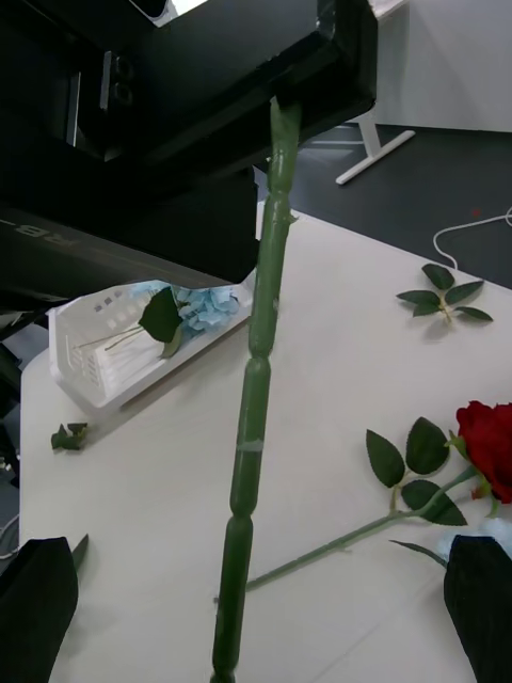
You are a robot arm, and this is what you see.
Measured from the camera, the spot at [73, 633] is 18.1 inches away.
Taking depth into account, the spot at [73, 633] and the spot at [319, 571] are 11.4 inches apart.
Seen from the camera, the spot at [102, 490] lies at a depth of 23.4 inches.
